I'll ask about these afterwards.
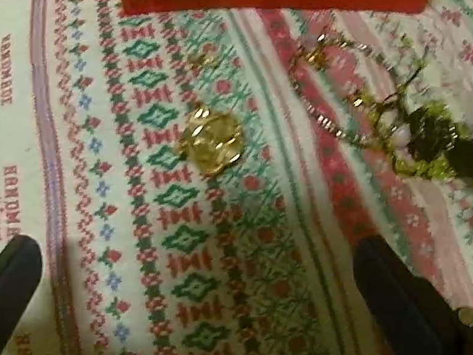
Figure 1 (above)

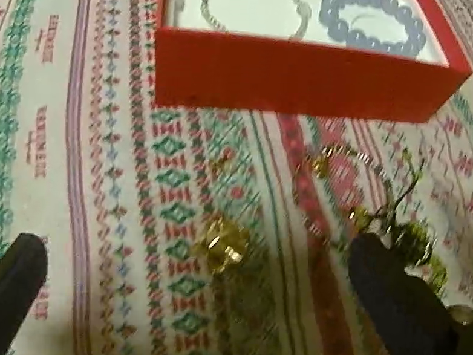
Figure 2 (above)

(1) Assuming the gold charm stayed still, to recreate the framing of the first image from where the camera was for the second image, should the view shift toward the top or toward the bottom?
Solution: toward the bottom
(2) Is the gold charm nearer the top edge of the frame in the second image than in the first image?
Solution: no
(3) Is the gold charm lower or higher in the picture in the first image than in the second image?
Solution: higher
